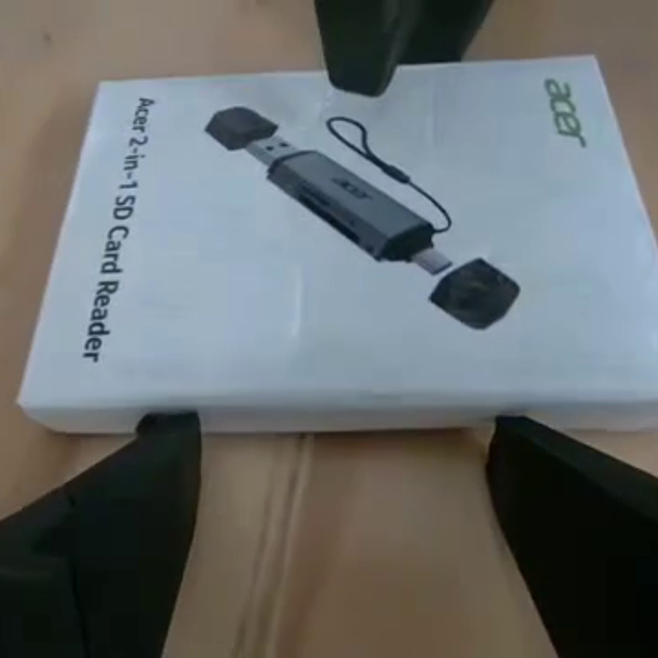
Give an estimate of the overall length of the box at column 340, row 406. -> around 11.6 cm
